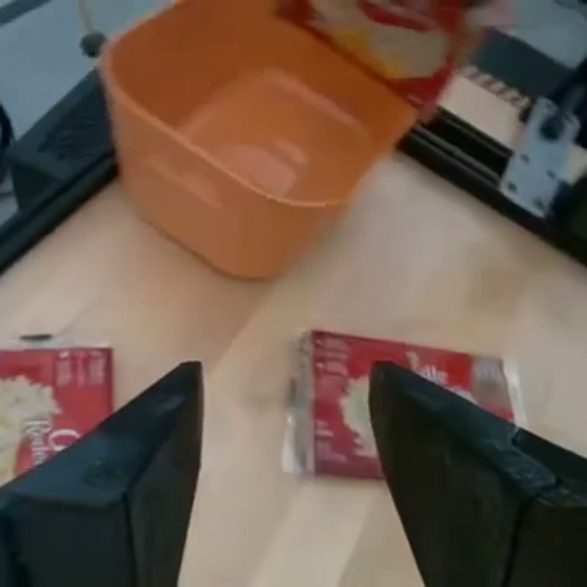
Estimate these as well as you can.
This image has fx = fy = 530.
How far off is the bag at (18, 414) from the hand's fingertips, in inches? 10 in
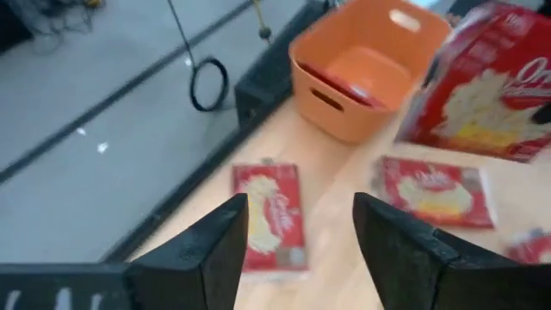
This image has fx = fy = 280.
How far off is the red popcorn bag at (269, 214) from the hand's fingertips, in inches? 12 in
